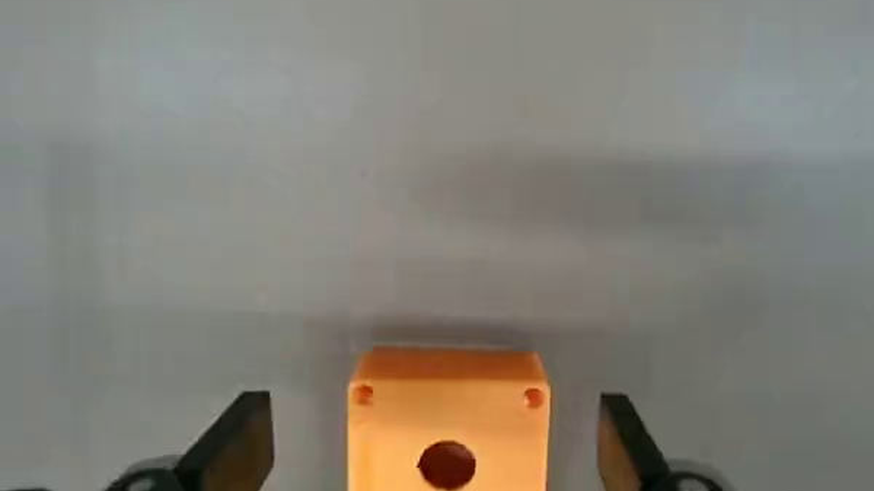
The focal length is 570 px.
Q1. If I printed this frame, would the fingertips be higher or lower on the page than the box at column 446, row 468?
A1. higher

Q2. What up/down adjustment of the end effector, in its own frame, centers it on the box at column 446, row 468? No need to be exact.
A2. down by 5 centimetres

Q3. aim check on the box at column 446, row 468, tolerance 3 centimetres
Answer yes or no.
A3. no

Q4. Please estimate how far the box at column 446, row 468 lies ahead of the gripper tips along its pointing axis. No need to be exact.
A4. 6 centimetres

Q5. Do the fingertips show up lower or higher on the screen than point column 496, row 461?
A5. higher

